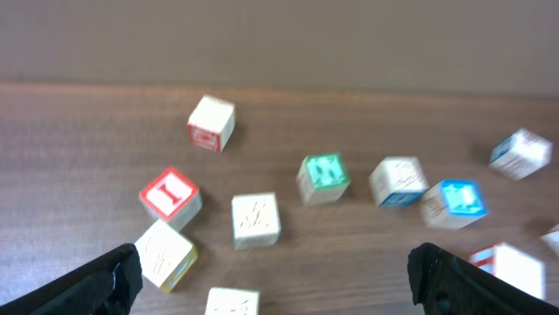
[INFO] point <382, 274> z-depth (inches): 8.6
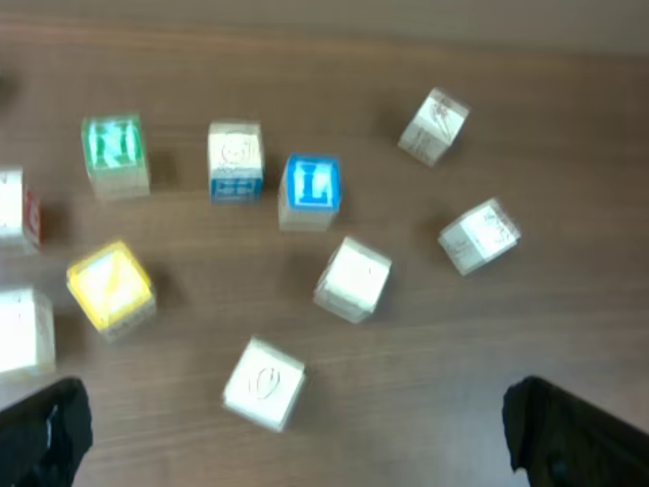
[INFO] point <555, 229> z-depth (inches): 13.1
